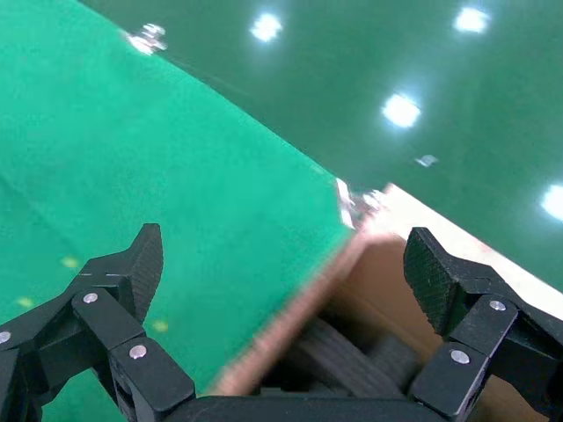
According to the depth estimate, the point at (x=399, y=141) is 22.7 inches from the camera.
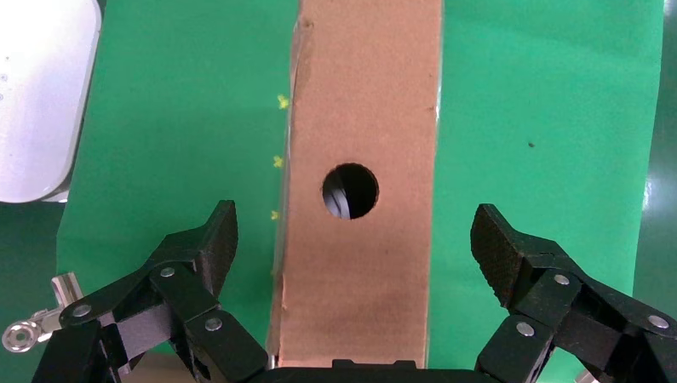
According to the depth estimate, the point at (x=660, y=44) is 15.6 inches from the camera.
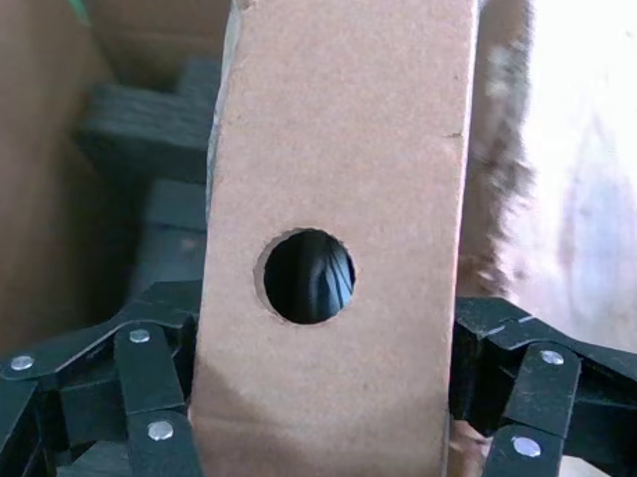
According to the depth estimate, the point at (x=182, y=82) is 19.9 inches from the camera.
